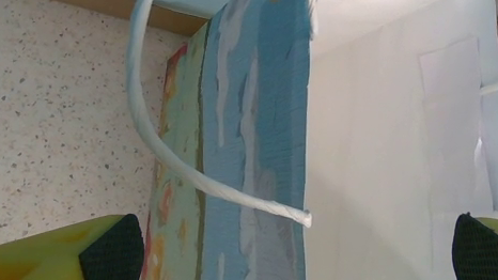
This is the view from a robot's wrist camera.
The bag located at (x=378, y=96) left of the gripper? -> no
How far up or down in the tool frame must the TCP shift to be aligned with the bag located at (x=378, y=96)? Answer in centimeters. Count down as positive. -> 7.0
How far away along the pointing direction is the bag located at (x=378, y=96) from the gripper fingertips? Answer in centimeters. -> 19.5
